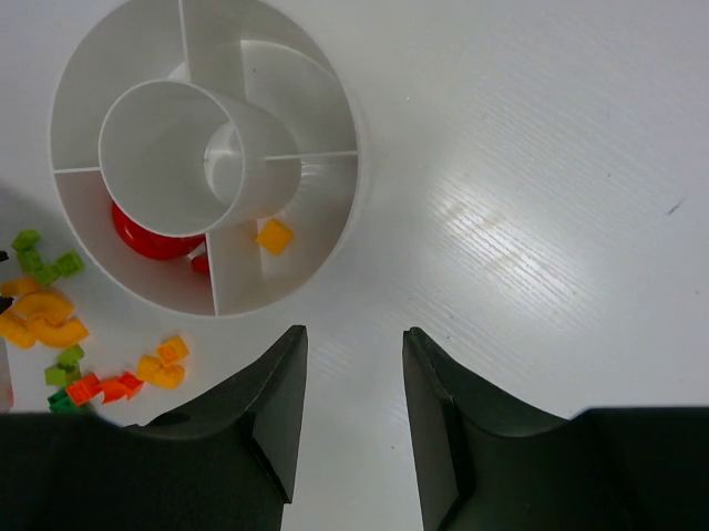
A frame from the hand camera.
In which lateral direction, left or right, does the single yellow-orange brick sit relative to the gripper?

left

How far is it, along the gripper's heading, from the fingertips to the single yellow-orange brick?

106 mm

